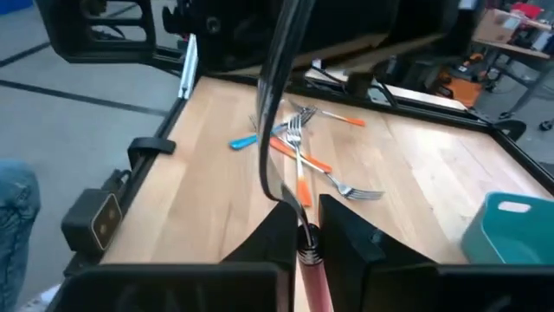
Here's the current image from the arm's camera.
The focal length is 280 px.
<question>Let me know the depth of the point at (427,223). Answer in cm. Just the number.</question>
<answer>40.9</answer>
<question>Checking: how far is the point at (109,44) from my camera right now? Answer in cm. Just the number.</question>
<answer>12.7</answer>
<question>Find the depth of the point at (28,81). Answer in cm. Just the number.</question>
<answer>185.4</answer>
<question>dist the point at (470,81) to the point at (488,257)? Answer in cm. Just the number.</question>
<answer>328.0</answer>
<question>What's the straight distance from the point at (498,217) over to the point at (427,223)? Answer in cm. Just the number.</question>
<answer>9.1</answer>
